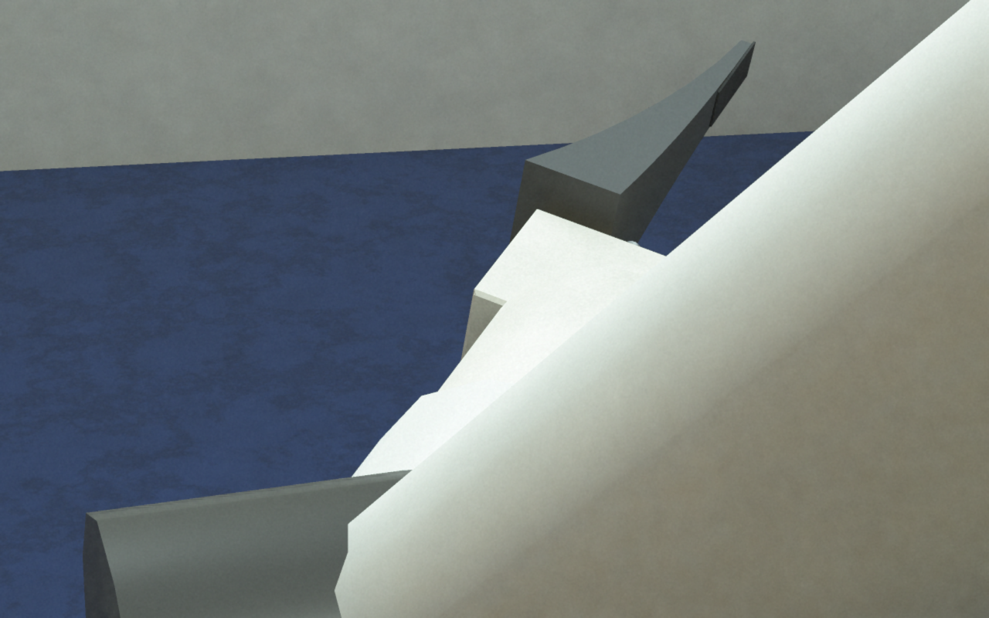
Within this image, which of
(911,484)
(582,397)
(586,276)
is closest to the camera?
(911,484)

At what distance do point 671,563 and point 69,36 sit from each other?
2.94 metres

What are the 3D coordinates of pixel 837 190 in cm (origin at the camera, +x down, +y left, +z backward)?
(-1.8, -5.1, -35.4)

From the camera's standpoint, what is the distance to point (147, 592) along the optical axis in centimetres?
43.7

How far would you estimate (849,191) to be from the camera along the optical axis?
352 mm

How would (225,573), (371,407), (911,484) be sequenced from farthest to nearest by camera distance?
(371,407)
(225,573)
(911,484)

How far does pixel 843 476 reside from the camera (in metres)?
0.35

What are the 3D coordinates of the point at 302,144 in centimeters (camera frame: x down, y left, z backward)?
(-23.0, 26.9, -334.6)

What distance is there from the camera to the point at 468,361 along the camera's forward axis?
21.60 inches

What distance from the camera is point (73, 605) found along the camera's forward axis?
7.487 ft

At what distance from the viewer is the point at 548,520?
15.53 inches

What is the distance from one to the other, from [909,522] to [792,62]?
3092mm

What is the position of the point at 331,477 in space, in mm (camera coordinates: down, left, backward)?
(177, 171, -2513)

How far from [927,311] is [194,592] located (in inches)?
6.34

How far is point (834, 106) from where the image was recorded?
3.44 m

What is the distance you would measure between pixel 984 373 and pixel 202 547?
0.562 ft

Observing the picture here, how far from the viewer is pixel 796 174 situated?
0.37 metres

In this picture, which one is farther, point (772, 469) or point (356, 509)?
point (356, 509)

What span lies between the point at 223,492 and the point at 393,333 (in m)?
0.42

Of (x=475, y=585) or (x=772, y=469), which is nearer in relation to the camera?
(x=772, y=469)

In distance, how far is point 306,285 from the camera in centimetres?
295.5

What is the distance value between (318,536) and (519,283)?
15.3cm

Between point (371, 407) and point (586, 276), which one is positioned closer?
point (586, 276)
